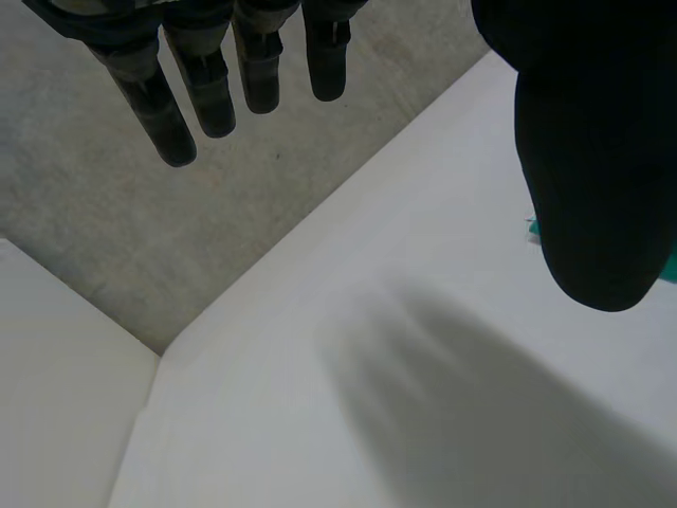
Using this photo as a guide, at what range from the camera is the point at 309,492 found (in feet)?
0.74

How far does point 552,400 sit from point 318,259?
1.091ft

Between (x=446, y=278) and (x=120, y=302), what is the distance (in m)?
0.55

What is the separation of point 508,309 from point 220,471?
0.751ft

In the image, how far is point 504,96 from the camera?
1.539 feet

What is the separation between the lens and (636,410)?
0.15 metres

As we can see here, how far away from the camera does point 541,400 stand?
181 mm

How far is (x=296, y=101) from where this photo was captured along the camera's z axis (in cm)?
62.2

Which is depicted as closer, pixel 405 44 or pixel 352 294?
pixel 352 294

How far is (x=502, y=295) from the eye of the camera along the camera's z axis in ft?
0.80

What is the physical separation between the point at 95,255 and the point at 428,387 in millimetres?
568

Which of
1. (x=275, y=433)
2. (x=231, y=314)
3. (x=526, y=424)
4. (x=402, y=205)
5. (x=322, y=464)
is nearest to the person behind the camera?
(x=526, y=424)

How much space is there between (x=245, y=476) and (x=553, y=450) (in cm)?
19.7

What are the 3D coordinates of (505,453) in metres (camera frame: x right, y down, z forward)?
(0.070, 0.083, 0.174)

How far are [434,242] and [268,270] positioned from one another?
31.5cm

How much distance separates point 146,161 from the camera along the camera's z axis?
23.39 inches

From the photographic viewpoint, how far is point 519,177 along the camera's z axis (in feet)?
1.06

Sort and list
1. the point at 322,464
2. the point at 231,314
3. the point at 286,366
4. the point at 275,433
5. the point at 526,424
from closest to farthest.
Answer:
the point at 526,424 → the point at 322,464 → the point at 275,433 → the point at 286,366 → the point at 231,314

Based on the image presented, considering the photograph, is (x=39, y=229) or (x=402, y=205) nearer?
(x=402, y=205)

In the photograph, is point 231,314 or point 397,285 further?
point 231,314

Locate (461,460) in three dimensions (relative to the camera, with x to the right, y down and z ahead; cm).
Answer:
(5.5, 9.1, 18.4)

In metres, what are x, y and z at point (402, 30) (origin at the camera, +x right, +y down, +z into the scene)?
(0.096, -0.348, 0.632)

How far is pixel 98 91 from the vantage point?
555 mm
